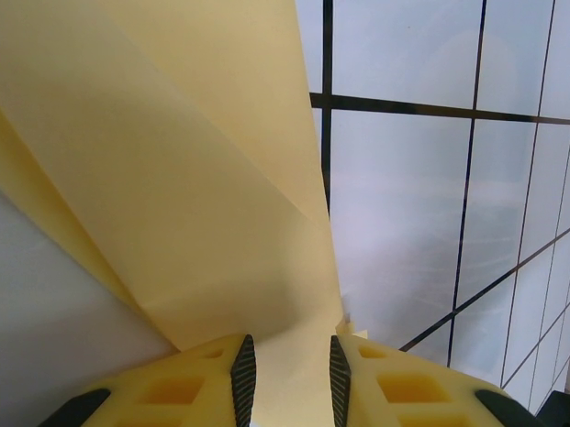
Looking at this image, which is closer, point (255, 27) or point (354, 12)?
point (255, 27)

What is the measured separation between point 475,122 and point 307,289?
0.401 ft

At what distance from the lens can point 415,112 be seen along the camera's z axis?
133 millimetres

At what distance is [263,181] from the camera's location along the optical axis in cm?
9.1

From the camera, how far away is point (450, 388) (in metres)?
0.063

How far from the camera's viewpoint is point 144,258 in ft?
0.242

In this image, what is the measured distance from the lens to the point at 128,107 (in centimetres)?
6.7

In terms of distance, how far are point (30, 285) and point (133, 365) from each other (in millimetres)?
27

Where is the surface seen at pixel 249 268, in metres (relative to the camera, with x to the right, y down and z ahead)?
(-0.009, 0.014, 0.092)

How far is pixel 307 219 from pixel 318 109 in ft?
0.100

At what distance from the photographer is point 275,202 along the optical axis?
94 mm

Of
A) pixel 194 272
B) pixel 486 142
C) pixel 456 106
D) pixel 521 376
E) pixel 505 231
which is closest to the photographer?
pixel 194 272

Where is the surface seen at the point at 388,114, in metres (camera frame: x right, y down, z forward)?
(0.035, -0.033, 0.122)

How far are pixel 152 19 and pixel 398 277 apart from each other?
12.0 cm

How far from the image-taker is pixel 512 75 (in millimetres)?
191

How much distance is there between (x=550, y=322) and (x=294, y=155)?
39.1 cm

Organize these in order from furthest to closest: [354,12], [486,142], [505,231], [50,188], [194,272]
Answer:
[505,231], [486,142], [354,12], [194,272], [50,188]

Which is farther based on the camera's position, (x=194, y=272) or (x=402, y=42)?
(x=402, y=42)

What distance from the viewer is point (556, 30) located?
0.227 meters

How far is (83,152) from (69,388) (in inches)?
1.75

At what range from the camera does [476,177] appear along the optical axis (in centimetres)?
17.9

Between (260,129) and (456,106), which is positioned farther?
(456,106)

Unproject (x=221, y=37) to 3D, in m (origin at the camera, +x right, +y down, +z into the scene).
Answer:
(-0.014, -0.038, 0.078)
